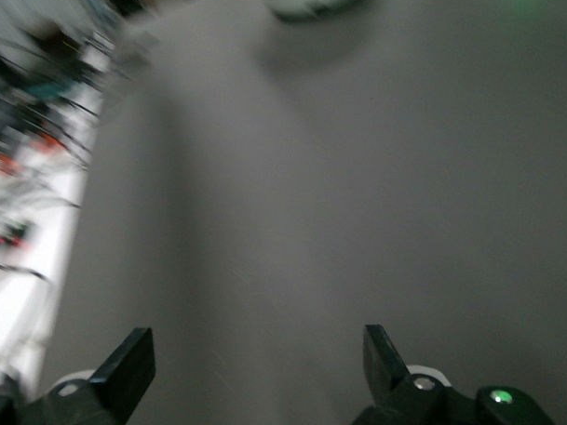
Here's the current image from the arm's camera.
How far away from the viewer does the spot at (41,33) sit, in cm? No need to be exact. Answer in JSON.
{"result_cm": 106}

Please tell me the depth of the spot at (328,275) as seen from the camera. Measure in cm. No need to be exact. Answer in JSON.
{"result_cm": 36}

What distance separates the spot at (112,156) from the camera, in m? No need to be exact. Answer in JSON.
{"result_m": 0.65}

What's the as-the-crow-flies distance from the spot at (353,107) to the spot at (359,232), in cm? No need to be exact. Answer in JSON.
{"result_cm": 23}

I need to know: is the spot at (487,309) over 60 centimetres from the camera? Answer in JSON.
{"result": false}

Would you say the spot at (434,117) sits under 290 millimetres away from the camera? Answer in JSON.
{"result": false}

